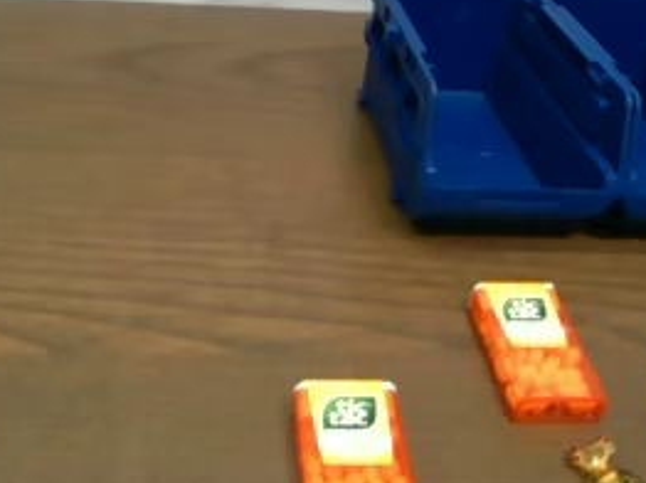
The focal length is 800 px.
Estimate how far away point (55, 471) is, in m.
0.272
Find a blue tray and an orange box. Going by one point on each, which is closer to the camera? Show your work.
Blue tray: pixel (575, 102), depth ≈ 40.6 cm
Orange box: pixel (358, 476), depth ≈ 26.7 cm
Depths: 26.7 < 40.6
Closer to the camera: orange box
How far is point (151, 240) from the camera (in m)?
0.378
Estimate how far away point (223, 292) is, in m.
0.354
